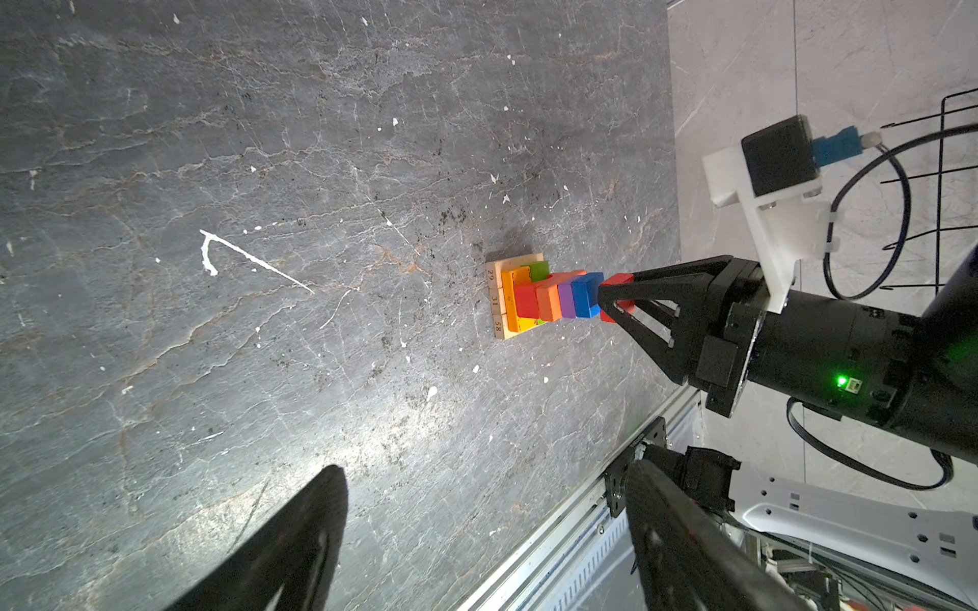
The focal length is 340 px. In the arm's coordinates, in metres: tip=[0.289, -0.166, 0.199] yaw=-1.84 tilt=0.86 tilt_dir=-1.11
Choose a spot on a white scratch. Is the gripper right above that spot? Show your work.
White scratch: at (253, 259)
Going straight down, the gripper lands at: (306, 382)
Error right in the picture ~ -0.034 m
Error up in the picture ~ 0.077 m
Picture right, in the arm's axes = (cos(yaw), sin(yaw)) = (cos(-1.84), sin(-1.84)) = (-0.266, -0.964)
Picture up, in the arm's axes = (-sin(yaw), cos(yaw)) = (0.964, -0.266)
Move = error right * picture right + error up * picture up = -0.034 * (-0.266, -0.964) + 0.077 * (0.964, -0.266) = (0.083, 0.012) m
Target = tip + move = (0.289, -0.166) + (0.083, 0.012) = (0.372, -0.154) m
Distance to move = sqrt(0.083**2 + 0.012**2) = 0.084 m
Lined up (within 0.02 m)? 0.084 >= 0.02, so no
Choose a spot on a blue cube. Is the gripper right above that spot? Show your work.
Blue cube: at (587, 295)
Going straight down, the gripper lands at: (306, 382)
Error right in the picture ~ 0.184 m
Error up in the picture ~ 0.057 m
Picture right, in the arm's axes = (cos(yaw), sin(yaw)) = (cos(-1.84), sin(-1.84)) = (-0.266, -0.964)
Picture up, in the arm's axes = (-sin(yaw), cos(yaw)) = (0.964, -0.266)
Move = error right * picture right + error up * picture up = 0.184 * (-0.266, -0.964) + 0.057 * (0.964, -0.266) = (0.006, -0.193) m
Target = tip + move = (0.289, -0.166) + (0.006, -0.193) = (0.295, -0.359) m
Distance to move = sqrt(0.006**2 + (-0.193)**2) = 0.193 m
Lined up (within 0.02 m)? 0.193 >= 0.02, so no
